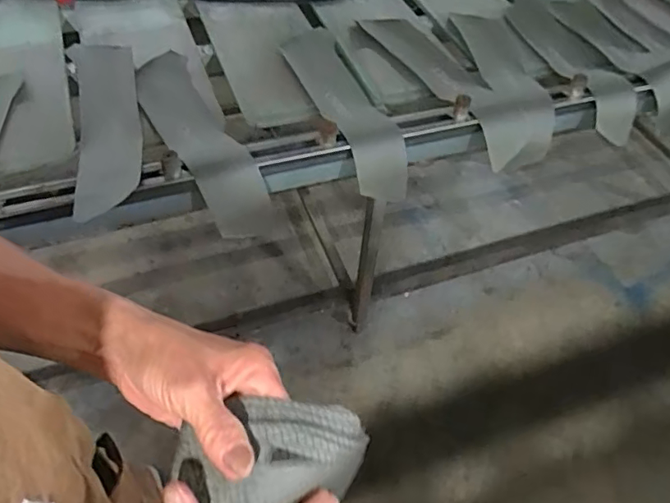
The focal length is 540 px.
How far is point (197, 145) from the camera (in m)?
0.785
